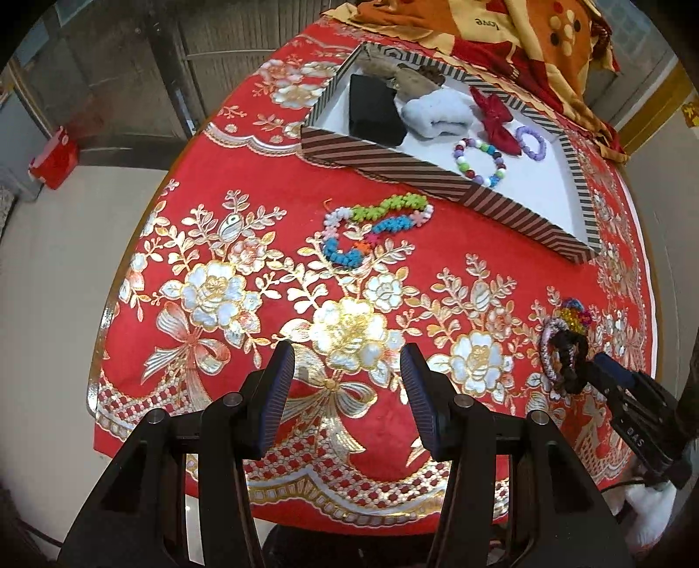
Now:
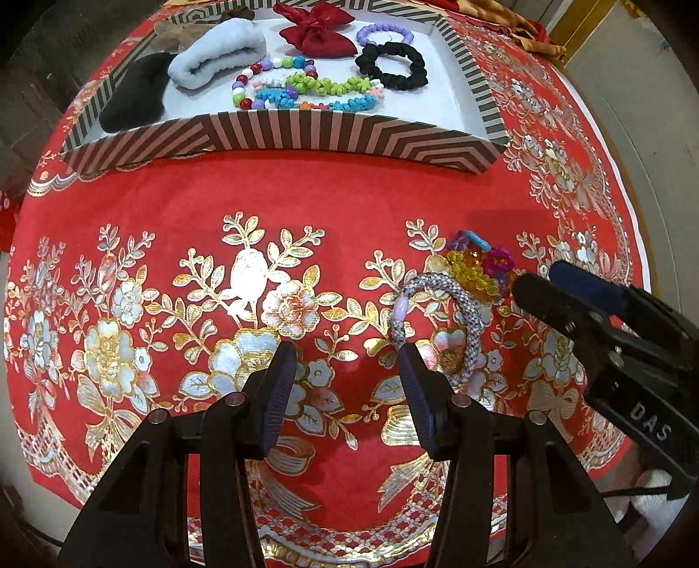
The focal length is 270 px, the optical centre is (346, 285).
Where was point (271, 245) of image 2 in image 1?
[492, 282]
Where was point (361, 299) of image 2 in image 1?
[528, 325]
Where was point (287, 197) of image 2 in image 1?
[498, 254]
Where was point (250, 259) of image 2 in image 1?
[482, 287]
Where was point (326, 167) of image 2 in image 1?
[515, 241]
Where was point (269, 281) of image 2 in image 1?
[490, 303]
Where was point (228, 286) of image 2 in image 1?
[469, 300]
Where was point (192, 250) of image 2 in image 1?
[446, 269]
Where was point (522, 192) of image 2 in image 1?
[594, 279]
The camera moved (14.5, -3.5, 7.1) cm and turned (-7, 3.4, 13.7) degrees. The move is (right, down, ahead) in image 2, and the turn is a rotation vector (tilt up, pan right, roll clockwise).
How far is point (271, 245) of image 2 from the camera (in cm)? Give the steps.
Same point in image 1: (492, 282)
Lens distortion: too large to triangulate
Depth by eye ≈ 13.8 cm
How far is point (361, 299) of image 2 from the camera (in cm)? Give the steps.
Same point in image 1: (528, 325)
Lens distortion: too large to triangulate
Depth by eye ≈ 13.9 cm
